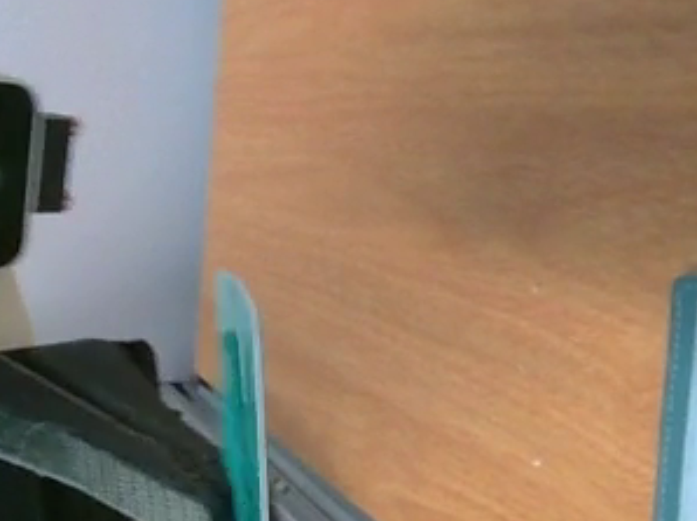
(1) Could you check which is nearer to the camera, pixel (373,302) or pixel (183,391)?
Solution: pixel (373,302)
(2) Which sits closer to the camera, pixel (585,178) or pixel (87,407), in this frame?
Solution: pixel (87,407)
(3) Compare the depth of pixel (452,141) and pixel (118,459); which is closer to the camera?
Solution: pixel (118,459)
